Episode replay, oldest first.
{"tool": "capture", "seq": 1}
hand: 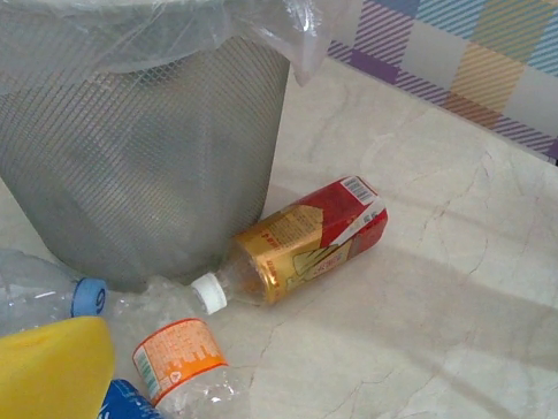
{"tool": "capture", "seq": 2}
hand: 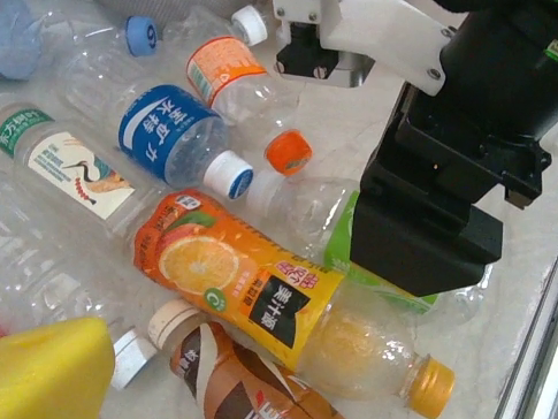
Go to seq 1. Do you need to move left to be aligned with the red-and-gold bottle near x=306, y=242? Yes
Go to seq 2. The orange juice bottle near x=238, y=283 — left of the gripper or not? Yes
